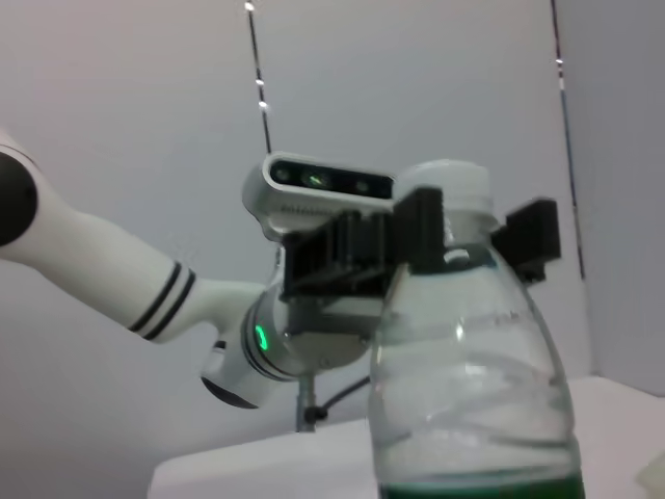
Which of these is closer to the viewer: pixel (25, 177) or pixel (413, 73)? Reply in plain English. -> Pixel (25, 177), I think.
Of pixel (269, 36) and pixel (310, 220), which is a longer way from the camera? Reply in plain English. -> pixel (269, 36)
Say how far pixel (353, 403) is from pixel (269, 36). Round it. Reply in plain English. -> ~0.49 m
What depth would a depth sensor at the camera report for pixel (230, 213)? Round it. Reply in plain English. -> It's about 0.81 m away.
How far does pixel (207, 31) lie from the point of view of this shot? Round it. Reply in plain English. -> It's 0.80 m away.
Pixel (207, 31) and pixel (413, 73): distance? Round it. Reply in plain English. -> 0.27 m
